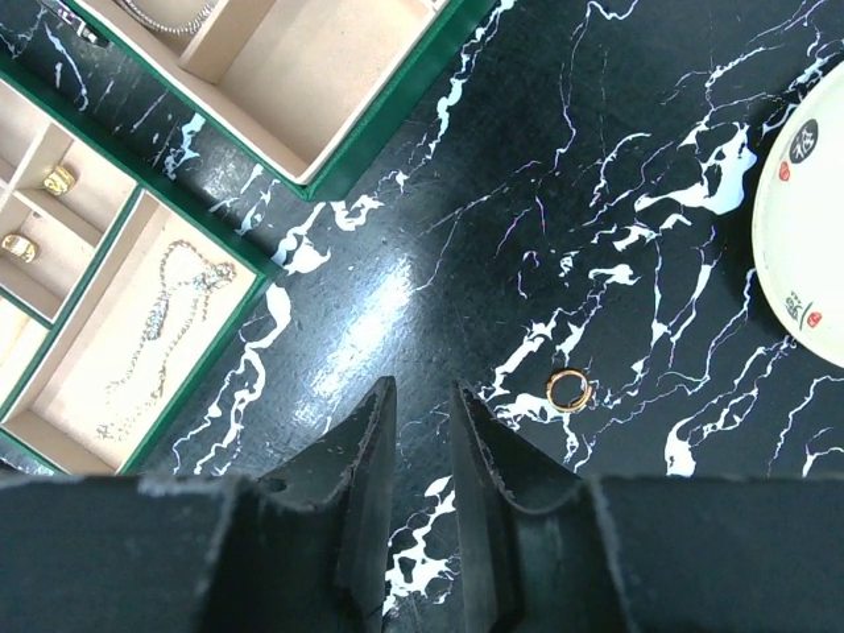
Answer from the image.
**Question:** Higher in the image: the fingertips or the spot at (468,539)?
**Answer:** the fingertips

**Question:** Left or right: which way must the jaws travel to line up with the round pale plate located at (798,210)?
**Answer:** right

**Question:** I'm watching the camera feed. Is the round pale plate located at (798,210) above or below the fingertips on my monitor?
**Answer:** above

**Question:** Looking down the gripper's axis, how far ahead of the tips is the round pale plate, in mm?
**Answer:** 105 mm

